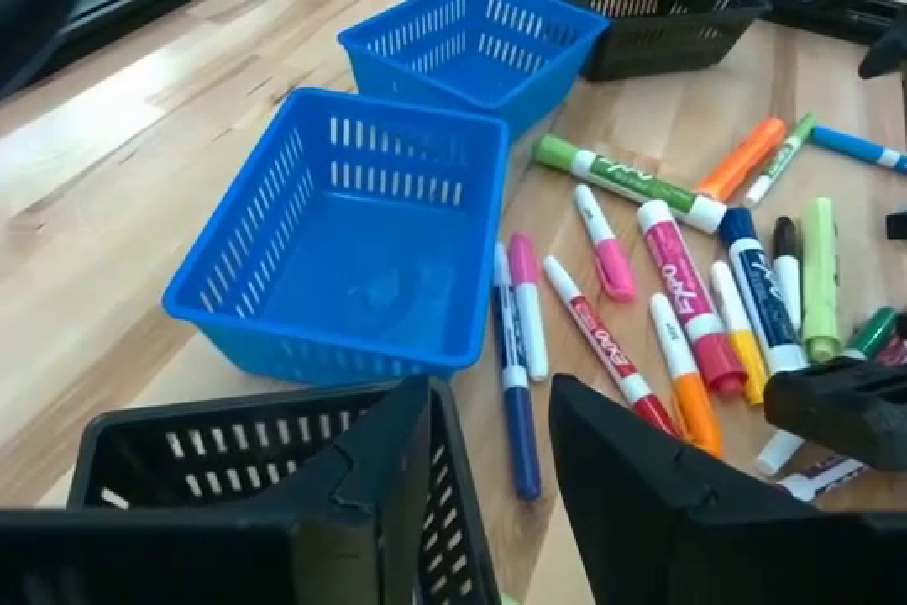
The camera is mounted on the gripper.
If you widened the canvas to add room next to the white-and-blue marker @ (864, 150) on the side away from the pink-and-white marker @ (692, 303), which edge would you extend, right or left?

Right

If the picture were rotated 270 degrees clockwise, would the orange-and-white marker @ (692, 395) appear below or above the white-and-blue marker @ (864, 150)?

Below

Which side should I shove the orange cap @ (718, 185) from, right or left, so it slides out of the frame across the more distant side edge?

Right

